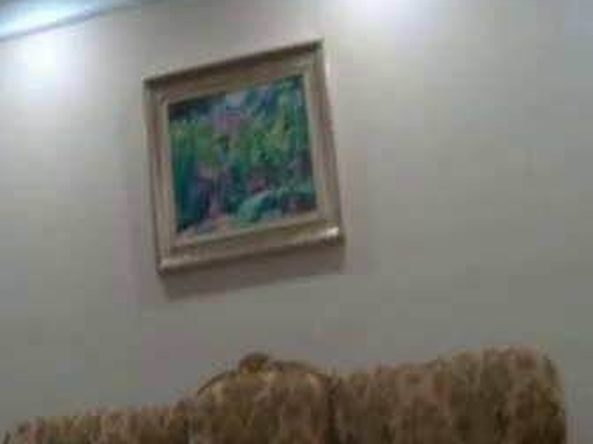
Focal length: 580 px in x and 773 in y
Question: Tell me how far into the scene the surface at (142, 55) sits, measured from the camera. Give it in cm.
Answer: ~262.6 centimetres

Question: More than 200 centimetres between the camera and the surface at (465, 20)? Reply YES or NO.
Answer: YES

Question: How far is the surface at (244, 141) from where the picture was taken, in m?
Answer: ~2.560 metres

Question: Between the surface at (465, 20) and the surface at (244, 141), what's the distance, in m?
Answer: ~1.011 metres

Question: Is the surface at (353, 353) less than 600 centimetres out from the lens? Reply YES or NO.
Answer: YES

